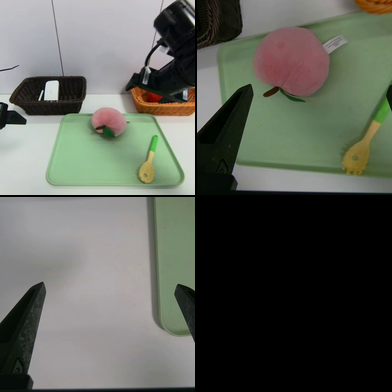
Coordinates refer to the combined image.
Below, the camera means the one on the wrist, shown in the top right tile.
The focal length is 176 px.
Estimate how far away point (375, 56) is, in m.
0.283
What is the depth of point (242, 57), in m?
0.372
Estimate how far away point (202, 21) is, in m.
0.390
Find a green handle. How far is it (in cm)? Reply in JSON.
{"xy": [383, 111], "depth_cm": 27.3}
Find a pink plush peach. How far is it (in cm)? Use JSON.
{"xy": [291, 61], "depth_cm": 24.3}
